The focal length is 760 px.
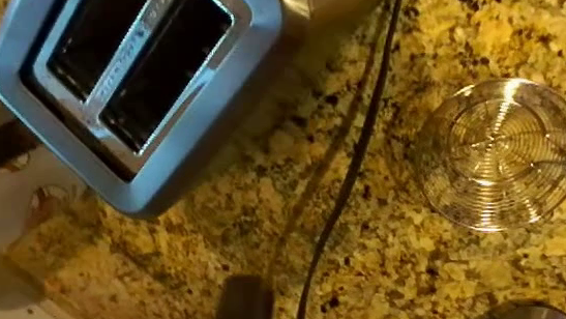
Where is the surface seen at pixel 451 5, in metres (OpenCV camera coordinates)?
(0.142, -0.128, 0.645)

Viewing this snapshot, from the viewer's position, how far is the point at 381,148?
72.6cm

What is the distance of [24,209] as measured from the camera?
825mm

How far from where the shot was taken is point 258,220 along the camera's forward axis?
827 mm

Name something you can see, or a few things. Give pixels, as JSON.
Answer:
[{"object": "wire skimmer", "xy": [502, 155]}]

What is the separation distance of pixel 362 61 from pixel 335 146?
0.303 ft

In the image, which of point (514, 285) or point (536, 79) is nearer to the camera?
point (536, 79)

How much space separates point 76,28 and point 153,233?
36.7 centimetres

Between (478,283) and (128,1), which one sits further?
(478,283)

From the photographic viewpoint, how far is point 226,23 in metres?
0.53

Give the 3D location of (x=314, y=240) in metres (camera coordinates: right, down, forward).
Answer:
(0.033, 0.087, 0.806)

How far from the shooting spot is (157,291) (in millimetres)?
919

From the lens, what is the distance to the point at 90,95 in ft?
1.98

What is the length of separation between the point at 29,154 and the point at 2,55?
0.28 metres

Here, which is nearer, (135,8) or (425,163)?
(135,8)

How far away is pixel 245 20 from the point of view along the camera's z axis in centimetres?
50.7

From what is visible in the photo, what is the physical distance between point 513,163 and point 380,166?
5.08 inches

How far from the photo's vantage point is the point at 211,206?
2.785 feet
